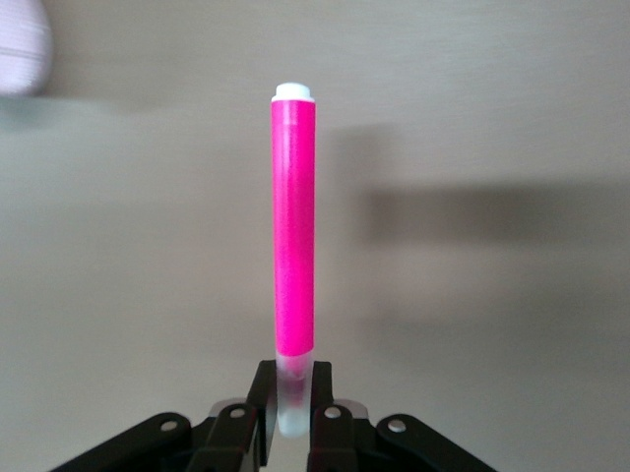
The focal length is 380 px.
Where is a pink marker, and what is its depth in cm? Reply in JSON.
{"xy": [291, 103], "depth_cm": 11.5}
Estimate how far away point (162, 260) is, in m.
0.253
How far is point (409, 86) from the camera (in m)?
0.177
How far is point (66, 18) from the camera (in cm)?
22.2
